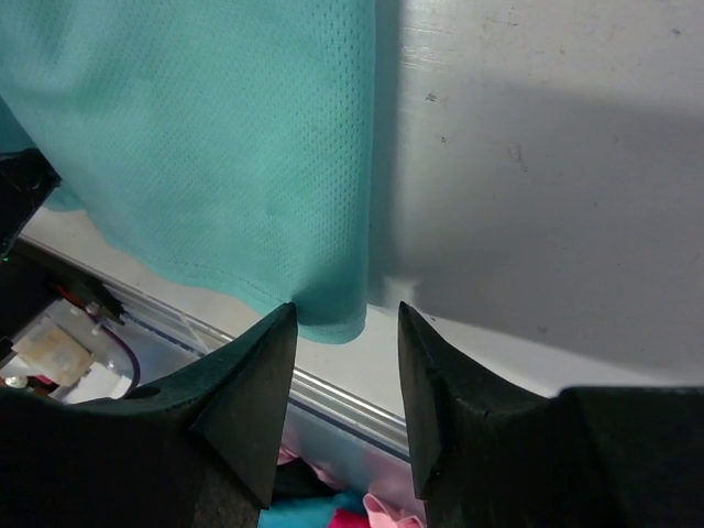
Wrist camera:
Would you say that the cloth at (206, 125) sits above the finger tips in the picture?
yes
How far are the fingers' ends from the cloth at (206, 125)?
about 74 mm
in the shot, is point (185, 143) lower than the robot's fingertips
no
